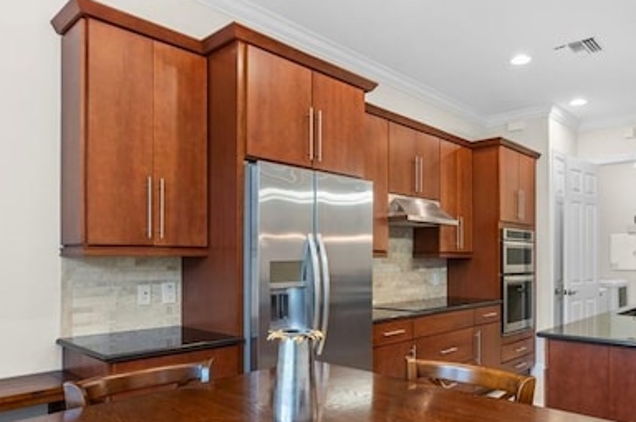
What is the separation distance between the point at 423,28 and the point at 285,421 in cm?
334

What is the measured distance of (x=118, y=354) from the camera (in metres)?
2.25

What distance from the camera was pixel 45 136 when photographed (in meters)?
2.72

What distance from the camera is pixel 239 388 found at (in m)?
1.63

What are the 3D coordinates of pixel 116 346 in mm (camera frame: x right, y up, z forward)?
(-940, -651, 2458)

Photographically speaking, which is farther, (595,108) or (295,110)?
(595,108)

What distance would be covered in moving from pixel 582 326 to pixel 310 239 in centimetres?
164

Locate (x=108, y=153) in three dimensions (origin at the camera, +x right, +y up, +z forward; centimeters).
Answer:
(-101, 27, 264)

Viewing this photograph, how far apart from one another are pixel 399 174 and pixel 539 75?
1.61 meters

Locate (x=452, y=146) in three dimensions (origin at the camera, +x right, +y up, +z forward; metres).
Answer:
(1.35, 0.63, 4.94)

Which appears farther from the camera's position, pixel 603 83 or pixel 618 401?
pixel 603 83

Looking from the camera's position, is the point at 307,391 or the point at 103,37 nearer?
the point at 307,391

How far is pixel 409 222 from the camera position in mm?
4306

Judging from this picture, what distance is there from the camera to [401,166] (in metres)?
4.35

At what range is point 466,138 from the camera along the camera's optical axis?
5.63m

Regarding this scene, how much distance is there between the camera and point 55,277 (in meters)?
2.68

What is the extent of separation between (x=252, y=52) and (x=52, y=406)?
2062mm

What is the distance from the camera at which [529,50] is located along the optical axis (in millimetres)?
4041

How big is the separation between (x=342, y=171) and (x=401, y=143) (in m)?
1.24

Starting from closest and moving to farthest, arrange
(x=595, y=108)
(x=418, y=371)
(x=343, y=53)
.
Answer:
(x=418, y=371), (x=343, y=53), (x=595, y=108)

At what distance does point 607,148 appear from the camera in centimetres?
580

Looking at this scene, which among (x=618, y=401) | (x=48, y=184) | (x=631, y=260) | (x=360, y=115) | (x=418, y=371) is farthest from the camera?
(x=631, y=260)

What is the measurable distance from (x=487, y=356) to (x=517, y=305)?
0.73 m
